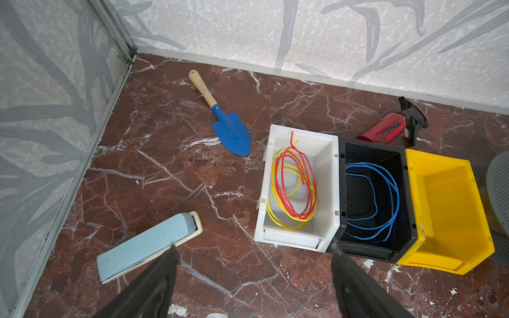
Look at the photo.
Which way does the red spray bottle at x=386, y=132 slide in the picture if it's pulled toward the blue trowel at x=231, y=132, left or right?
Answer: Left
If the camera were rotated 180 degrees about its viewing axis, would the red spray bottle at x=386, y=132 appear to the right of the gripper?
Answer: No
